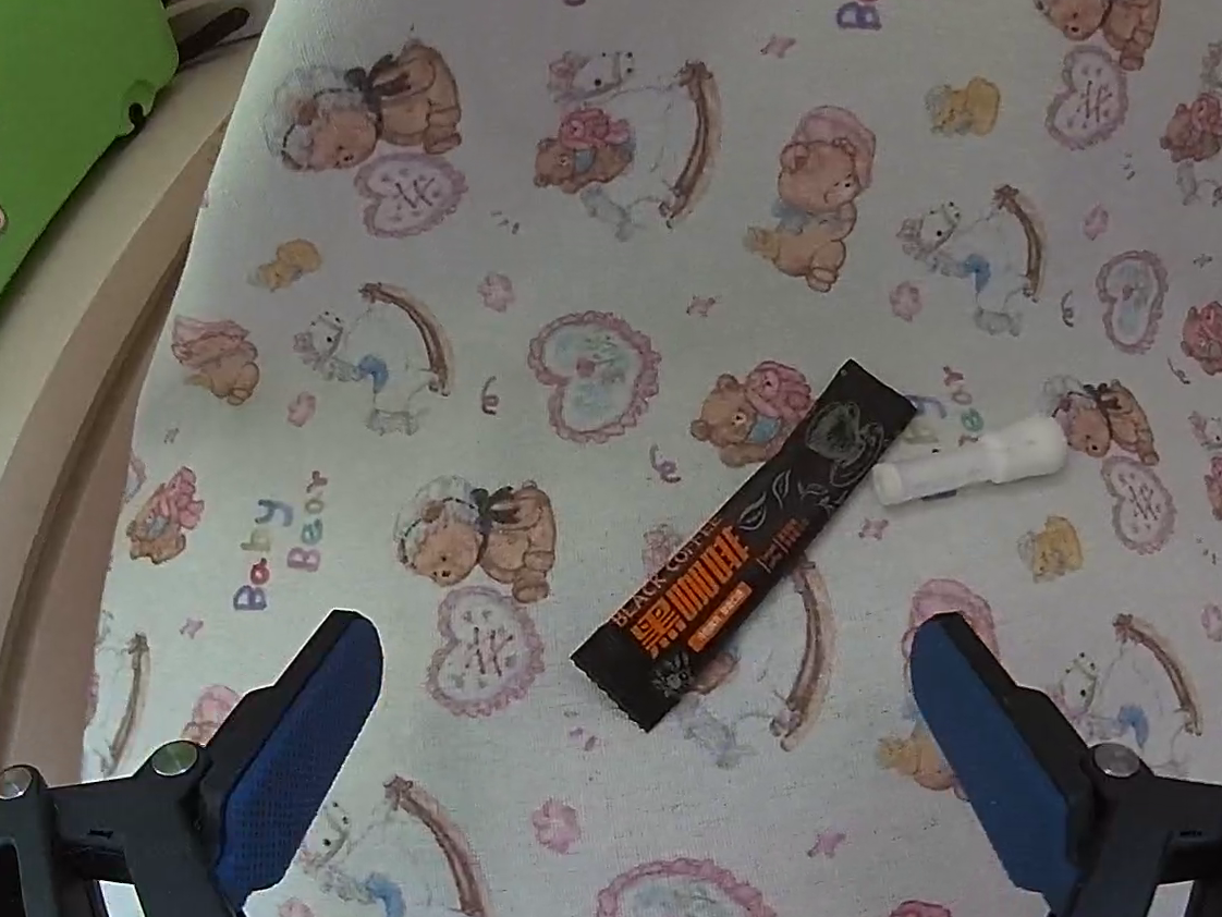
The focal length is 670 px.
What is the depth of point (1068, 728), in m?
0.07
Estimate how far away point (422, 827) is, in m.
0.11
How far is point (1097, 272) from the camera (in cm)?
16.2
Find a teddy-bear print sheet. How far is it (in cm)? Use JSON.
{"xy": [1021, 57], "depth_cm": 11.9}
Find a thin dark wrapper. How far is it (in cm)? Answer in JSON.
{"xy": [646, 656], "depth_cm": 12.5}
